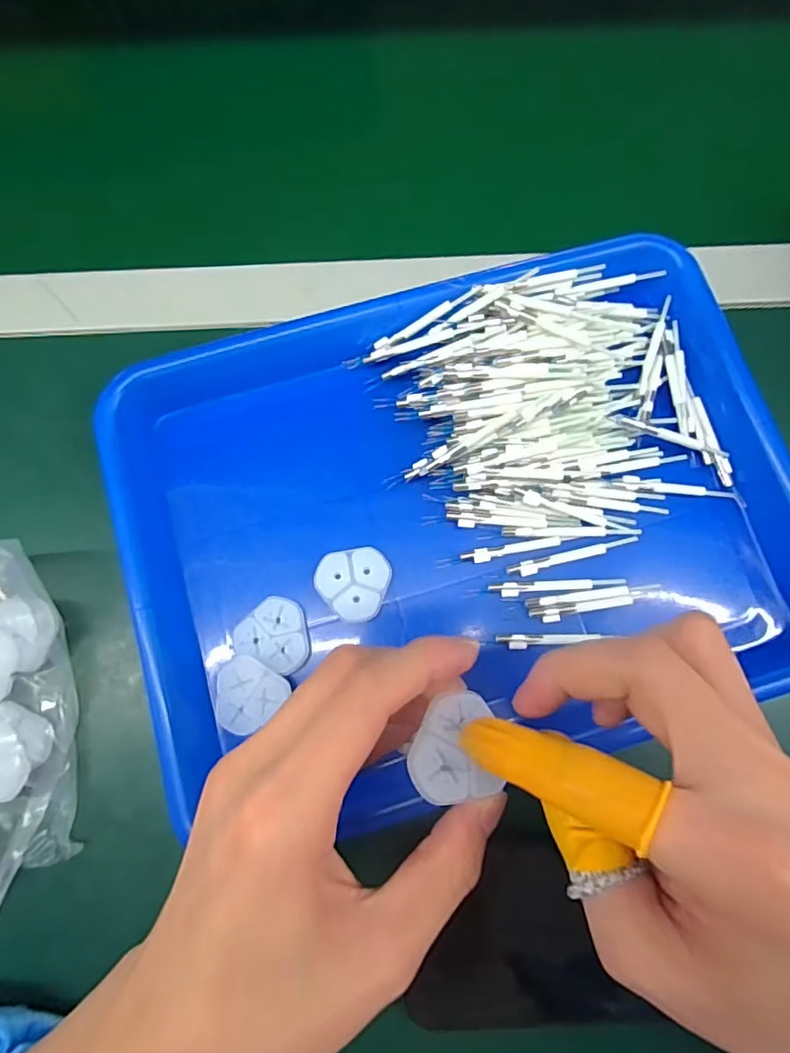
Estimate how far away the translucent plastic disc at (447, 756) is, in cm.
19.8
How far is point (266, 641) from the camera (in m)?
0.279
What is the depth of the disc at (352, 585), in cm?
29.2
